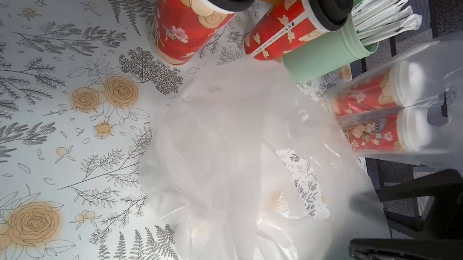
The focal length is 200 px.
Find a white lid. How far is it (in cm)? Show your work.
Position in the image: (414, 128)
Edge pixels: (413, 107), (417, 152)
Span in the image = √((417 − 413)² + (152 − 107)²) = 45 px
Physical span ≈ 8.8 cm
Distance = focal length × physical span / span in the image = 200 × 8.8 / 45 = 39.1 cm
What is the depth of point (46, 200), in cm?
22.6
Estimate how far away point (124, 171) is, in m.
0.271
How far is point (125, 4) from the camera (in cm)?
28.1
